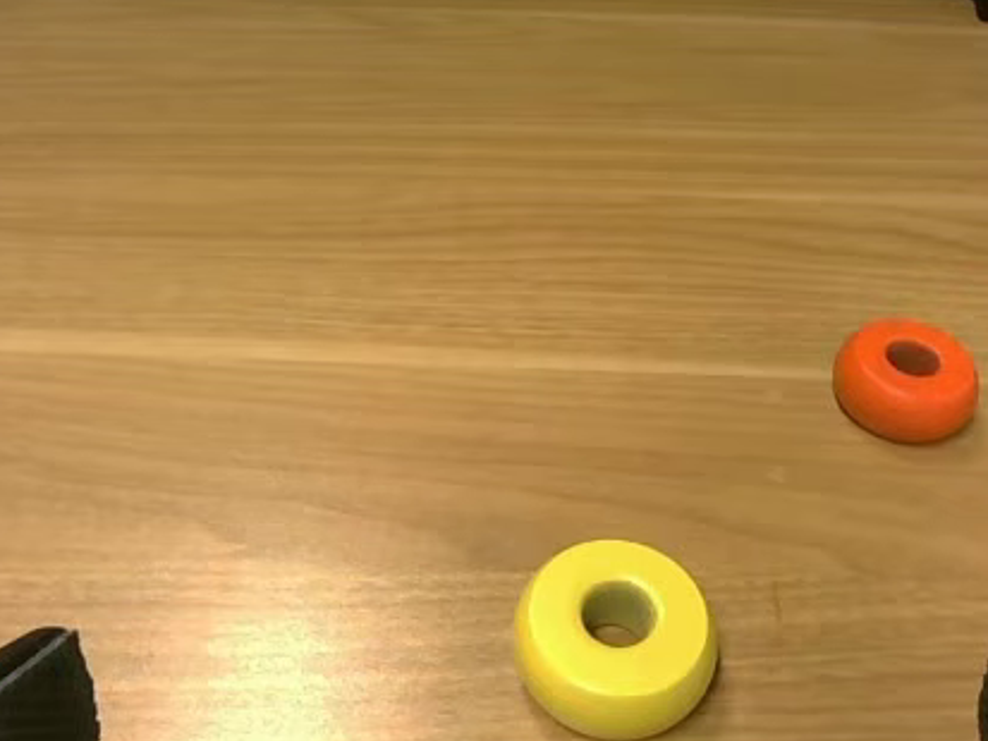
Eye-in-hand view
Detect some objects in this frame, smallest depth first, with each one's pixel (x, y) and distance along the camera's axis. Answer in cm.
1. yellow ring: [596, 689], 20.6 cm
2. orange ring: [903, 381], 28.3 cm

